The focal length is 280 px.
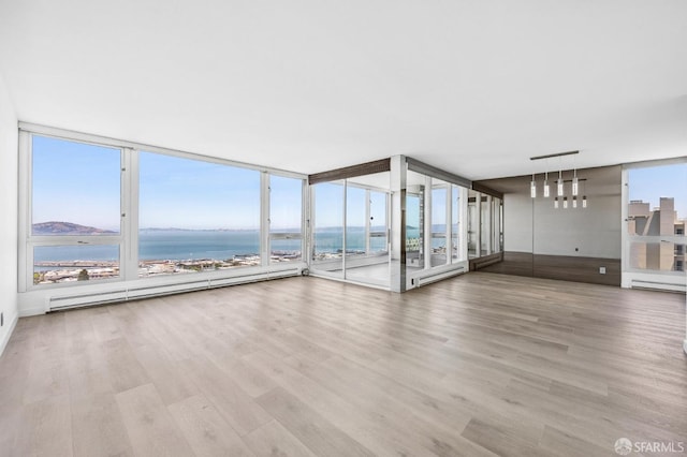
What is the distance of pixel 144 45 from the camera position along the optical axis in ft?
6.98

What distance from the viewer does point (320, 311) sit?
404 cm

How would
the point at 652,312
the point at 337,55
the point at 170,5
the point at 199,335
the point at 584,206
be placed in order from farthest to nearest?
1. the point at 584,206
2. the point at 652,312
3. the point at 199,335
4. the point at 337,55
5. the point at 170,5

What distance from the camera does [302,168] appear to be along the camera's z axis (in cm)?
652

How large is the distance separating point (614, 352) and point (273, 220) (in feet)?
19.5

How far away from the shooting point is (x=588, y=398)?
6.43 feet

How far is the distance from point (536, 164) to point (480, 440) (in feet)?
19.9

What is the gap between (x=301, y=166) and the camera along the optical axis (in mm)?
6305

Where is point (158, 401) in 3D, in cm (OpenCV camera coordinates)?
(-127, 119, 192)

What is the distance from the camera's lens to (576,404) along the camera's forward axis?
6.19 ft

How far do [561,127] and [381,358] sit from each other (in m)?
3.78

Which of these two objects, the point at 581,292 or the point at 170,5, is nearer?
the point at 170,5

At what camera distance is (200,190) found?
5672mm

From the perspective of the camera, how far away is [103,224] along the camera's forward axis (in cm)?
444

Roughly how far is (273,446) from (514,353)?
233 cm

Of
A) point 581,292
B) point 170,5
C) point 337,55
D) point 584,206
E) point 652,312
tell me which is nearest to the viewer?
point 170,5

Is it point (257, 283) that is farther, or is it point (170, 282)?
point (257, 283)

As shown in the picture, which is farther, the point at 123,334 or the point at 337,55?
the point at 123,334

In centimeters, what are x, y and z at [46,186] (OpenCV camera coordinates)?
(-429, -61, 405)

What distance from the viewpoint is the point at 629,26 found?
1865mm

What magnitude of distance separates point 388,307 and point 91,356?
346 centimetres

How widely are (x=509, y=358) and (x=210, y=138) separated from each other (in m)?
4.78

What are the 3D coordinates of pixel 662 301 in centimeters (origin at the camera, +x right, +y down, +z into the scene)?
(523, 121, 459)
